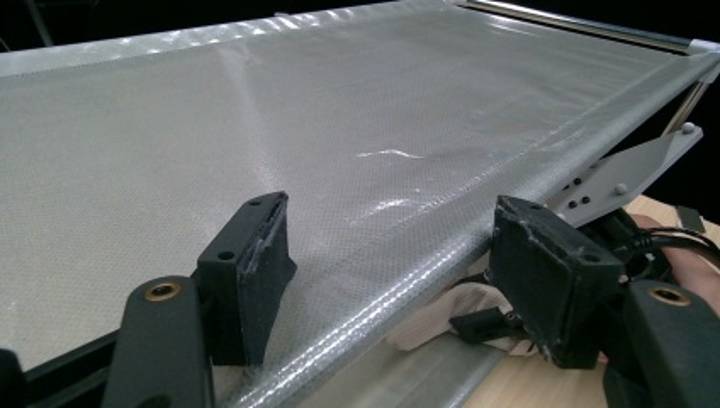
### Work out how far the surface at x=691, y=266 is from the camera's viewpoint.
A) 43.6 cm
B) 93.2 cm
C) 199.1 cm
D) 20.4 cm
D

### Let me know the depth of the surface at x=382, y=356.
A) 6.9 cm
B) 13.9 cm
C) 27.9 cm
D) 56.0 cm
C

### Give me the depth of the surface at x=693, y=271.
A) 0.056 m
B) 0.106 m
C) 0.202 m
C

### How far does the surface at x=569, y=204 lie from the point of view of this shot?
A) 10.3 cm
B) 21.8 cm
B

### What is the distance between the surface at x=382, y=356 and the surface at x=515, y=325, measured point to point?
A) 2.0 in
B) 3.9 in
B

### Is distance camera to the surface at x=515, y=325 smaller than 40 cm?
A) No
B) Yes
B

